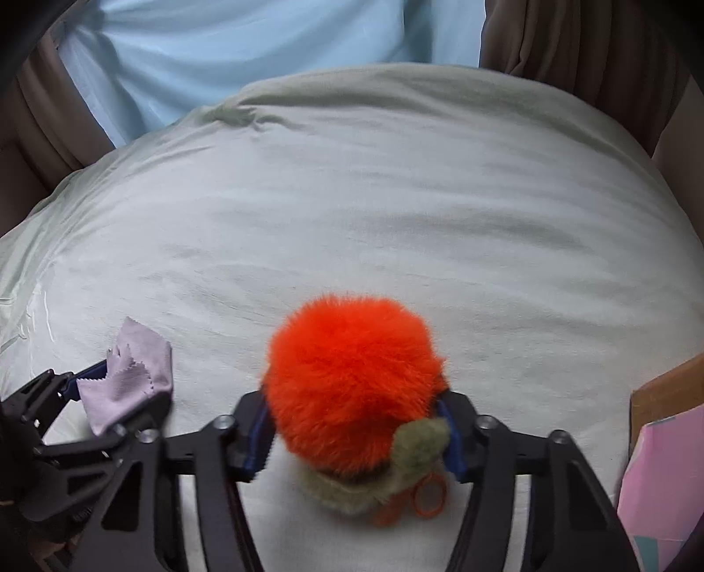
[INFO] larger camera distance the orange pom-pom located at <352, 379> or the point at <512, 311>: The point at <512, 311>
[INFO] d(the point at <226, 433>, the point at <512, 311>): 15 centimeters
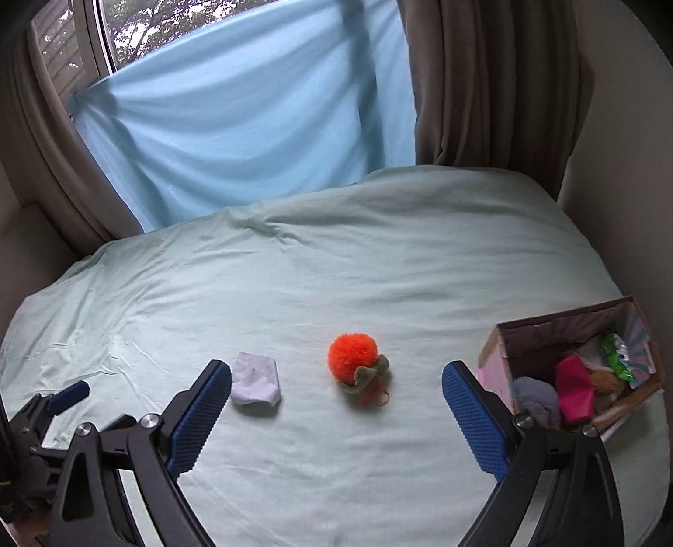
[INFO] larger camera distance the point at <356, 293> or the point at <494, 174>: The point at <494, 174>
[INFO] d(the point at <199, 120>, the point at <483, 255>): 93 centimeters
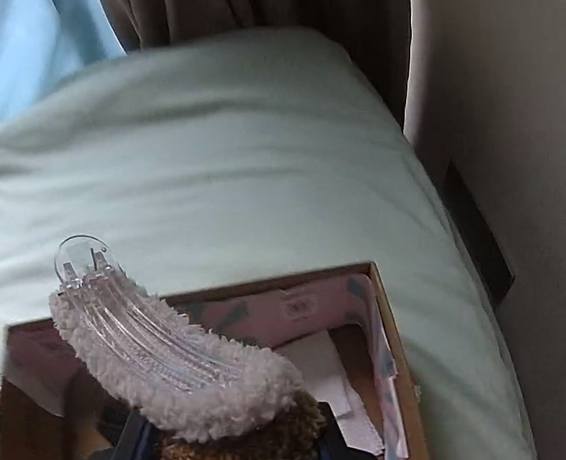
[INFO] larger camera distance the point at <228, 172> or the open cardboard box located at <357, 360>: The point at <228, 172>
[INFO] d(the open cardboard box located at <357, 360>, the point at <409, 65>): 64 centimeters
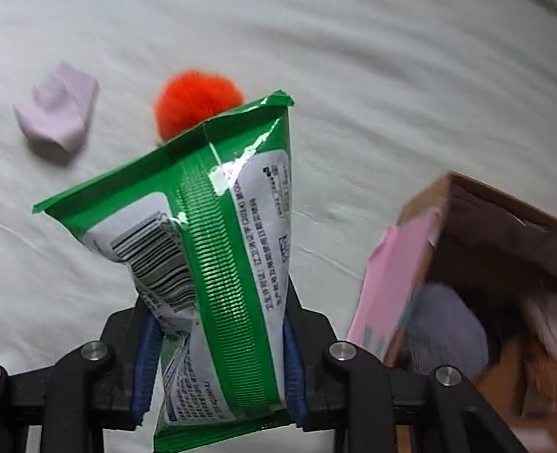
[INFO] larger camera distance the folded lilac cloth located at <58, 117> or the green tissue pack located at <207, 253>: The folded lilac cloth
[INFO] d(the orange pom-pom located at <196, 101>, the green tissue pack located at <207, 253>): 19 centimeters
